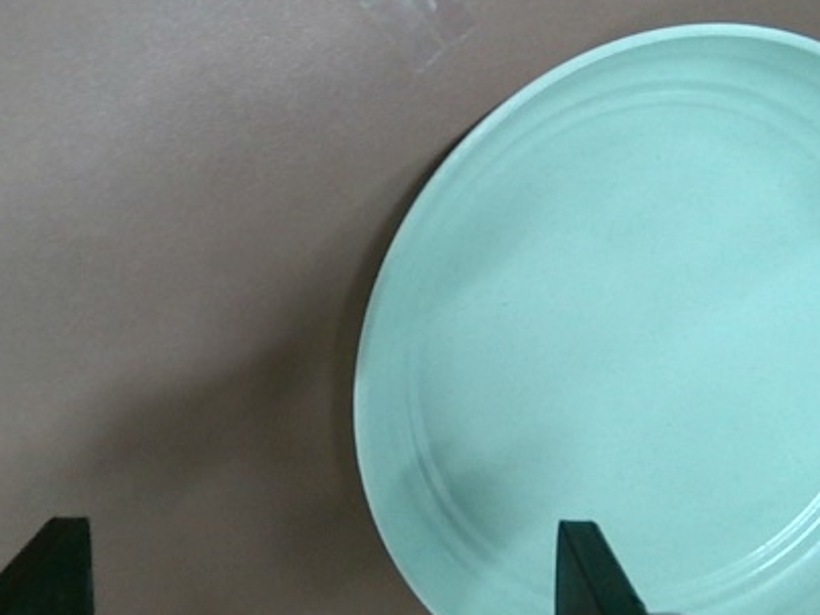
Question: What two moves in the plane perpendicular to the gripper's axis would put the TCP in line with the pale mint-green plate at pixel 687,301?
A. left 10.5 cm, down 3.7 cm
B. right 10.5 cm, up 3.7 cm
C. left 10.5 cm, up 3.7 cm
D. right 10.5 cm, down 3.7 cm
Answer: B. right 10.5 cm, up 3.7 cm

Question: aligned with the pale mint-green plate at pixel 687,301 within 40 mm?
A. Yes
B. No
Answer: B. No

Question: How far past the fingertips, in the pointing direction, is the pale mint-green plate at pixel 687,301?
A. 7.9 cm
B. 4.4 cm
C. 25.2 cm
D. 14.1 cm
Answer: A. 7.9 cm

